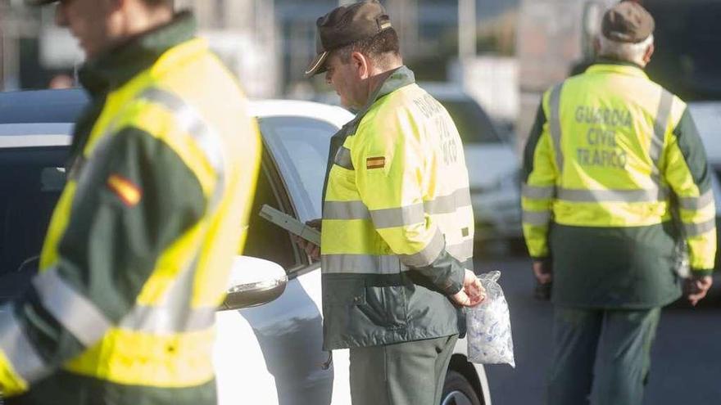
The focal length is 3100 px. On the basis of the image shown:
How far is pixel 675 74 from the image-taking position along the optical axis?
30.2 meters

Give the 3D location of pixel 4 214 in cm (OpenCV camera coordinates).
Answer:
(-104, 4, 903)

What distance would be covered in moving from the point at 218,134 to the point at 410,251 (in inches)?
132

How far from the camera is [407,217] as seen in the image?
328 inches

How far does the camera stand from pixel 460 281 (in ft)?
28.7

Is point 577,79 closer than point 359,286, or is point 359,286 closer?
point 359,286

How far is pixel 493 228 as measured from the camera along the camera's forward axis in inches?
1190

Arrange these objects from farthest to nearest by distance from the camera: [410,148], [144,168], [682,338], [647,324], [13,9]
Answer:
1. [13,9]
2. [682,338]
3. [647,324]
4. [410,148]
5. [144,168]

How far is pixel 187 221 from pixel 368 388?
144 inches

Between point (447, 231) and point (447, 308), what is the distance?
22 cm

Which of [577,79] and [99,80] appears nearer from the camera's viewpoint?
[99,80]

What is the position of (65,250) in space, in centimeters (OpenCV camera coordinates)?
(-47, 8, 492)

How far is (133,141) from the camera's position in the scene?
16.1ft

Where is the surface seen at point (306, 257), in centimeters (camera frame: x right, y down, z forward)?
(-16, 17, 940)

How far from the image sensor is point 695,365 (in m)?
18.2

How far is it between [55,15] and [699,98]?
23.9m

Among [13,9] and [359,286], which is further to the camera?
[13,9]

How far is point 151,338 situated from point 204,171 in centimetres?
31

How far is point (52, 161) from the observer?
880cm

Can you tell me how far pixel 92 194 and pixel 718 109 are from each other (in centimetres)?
2061

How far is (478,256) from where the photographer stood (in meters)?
30.5

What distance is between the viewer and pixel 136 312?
5062 mm

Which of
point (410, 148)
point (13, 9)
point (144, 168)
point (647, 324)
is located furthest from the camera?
point (13, 9)
